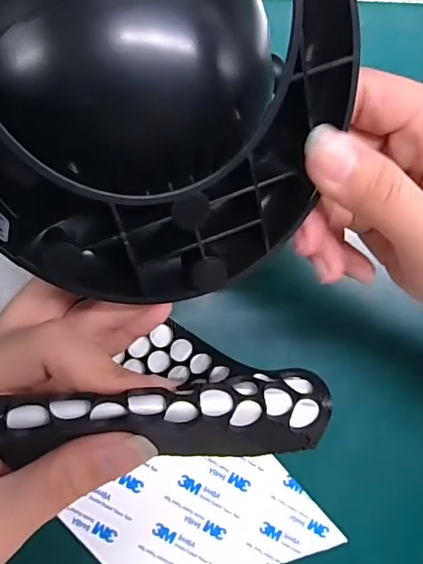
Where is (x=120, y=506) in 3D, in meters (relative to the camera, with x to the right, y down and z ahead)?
(-0.047, 0.115, 0.249)

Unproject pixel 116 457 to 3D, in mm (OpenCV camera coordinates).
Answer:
(-28, 50, 140)

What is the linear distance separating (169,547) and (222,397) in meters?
0.156

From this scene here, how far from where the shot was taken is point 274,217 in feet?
0.510

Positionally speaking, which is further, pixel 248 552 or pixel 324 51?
pixel 248 552

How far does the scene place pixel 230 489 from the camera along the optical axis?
0.851ft

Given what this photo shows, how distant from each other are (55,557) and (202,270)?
0.187m

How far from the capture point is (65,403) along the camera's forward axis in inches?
4.98

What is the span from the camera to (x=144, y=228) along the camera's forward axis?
141mm

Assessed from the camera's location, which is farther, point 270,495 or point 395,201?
point 270,495

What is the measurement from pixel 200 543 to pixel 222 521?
1.6cm

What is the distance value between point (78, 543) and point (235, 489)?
0.277ft

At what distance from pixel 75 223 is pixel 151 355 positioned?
0.091m

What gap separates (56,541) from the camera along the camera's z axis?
0.245 meters

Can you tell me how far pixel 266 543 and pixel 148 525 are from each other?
2.52 inches

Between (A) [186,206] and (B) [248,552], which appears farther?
(B) [248,552]

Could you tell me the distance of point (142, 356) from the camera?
0.718ft

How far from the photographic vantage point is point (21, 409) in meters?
0.122

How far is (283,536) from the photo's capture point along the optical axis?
264 millimetres

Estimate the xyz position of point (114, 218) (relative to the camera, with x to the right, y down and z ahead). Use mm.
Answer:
(-28, -18, 136)

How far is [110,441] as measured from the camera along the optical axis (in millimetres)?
140
